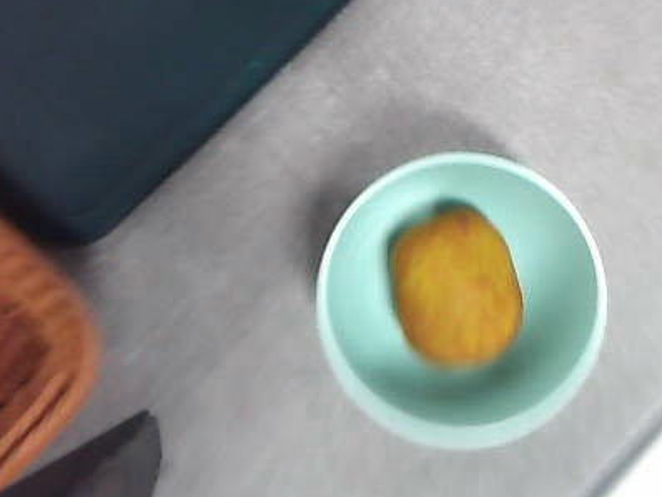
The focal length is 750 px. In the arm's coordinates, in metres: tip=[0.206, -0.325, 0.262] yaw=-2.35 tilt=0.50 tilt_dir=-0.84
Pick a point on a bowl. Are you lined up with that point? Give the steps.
Bowl: at (355, 348)
Going straight down, the gripper lands at: (412, 381)
Offset right in the image ≈ -0.025 m
Offset up in the image ≈ 0.014 m
Image right, in the arm's axes = (cos(yaw), sin(yaw)) = (cos(-2.35), sin(-2.35)) = (-0.703, -0.711)
Image up, in the arm's axes = (-sin(yaw), cos(yaw)) = (0.711, -0.703)
Move = offset right × image right + offset up × image up = -0.025 × (-0.703, -0.711) + 0.014 × (0.711, -0.703) = (0.028, 0.008) m
New position = tip + move = (0.206, -0.325) + (0.028, 0.008) = (0.234, -0.317) m
Length of the move = √(0.028² + 0.008²) = 0.029 m
Lined up (within 0.02 m)? 0.029 ≥ 0.02, so no
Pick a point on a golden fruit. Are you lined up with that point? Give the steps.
Golden fruit: at (458, 286)
Going straight down, the gripper lands at: (412, 381)
Offset right in the image ≈ 0.019 m
Offset up in the image ≈ 0.041 m
Image right, in the arm's axes = (cos(yaw), sin(yaw)) = (cos(-2.35), sin(-2.35)) = (-0.703, -0.711)
Image up, in the arm's axes = (-sin(yaw), cos(yaw)) = (0.711, -0.703)
Move = offset right × image right + offset up × image up = 0.019 × (-0.703, -0.711) + 0.041 × (0.711, -0.703) = (0.016, -0.042) m
New position = tip + move = (0.206, -0.325) + (0.016, -0.042) = (0.222, -0.367) m
Length of the move = √(0.016² + (-0.042)²) = 0.045 m
Lined up (within 0.02 m)? 0.045 ≥ 0.02, so no
